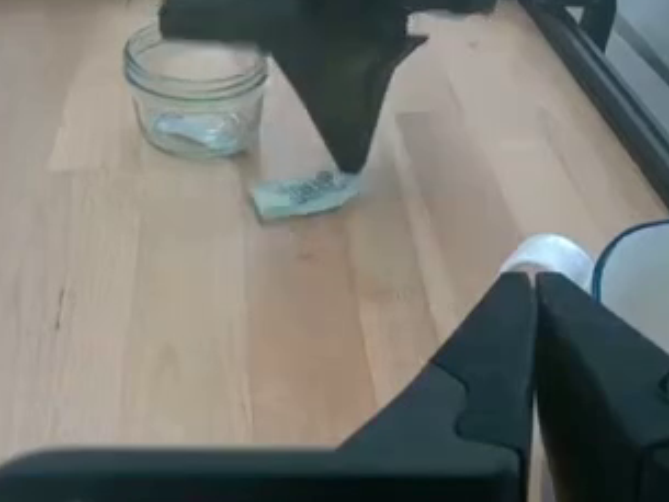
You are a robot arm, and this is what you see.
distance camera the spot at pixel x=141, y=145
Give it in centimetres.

40.7

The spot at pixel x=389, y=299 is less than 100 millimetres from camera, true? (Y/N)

N

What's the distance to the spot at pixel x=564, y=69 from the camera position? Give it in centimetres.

51.5

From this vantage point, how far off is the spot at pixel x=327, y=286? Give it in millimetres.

335

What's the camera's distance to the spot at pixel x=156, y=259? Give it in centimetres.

34.3

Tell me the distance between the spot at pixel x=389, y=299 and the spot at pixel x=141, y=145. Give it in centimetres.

16.9

